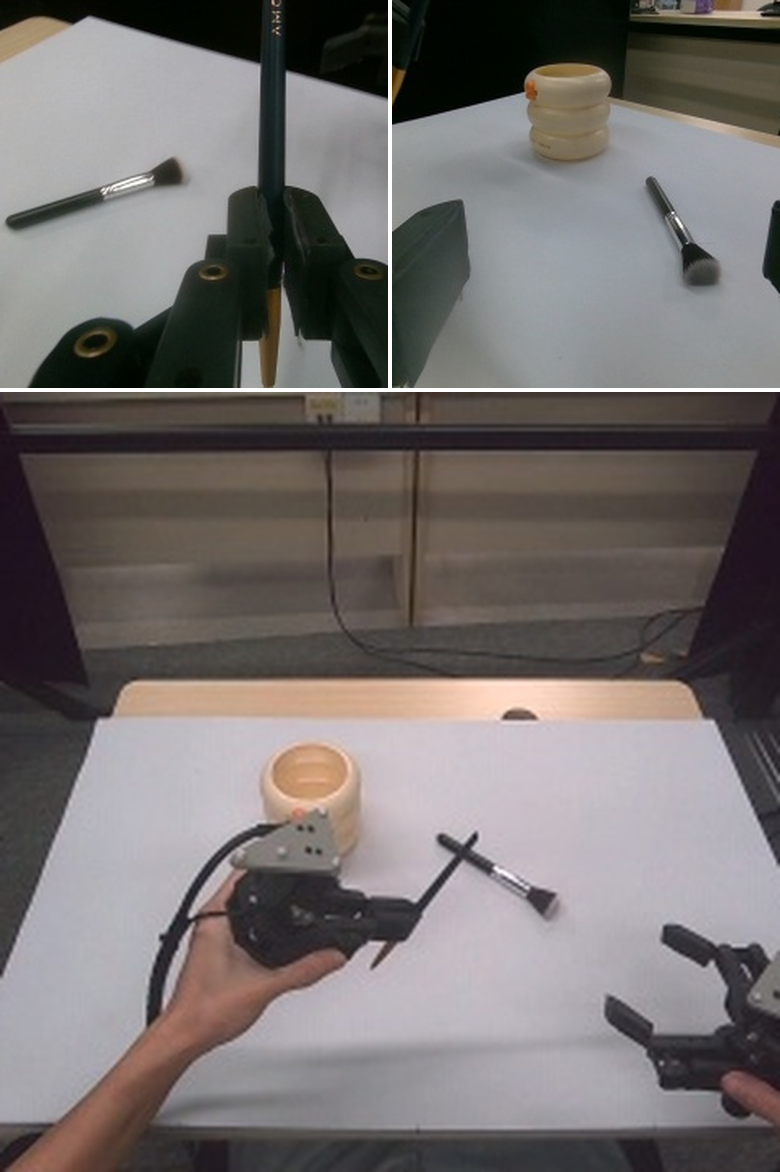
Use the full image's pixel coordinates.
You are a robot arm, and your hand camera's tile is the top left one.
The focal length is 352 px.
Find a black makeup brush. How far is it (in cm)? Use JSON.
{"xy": [96, 194], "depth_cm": 29.6}
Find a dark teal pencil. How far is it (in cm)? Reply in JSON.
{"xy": [270, 96], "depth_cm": 9.1}
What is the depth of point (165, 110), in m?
0.407
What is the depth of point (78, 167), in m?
0.329
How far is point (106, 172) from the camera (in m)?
0.329
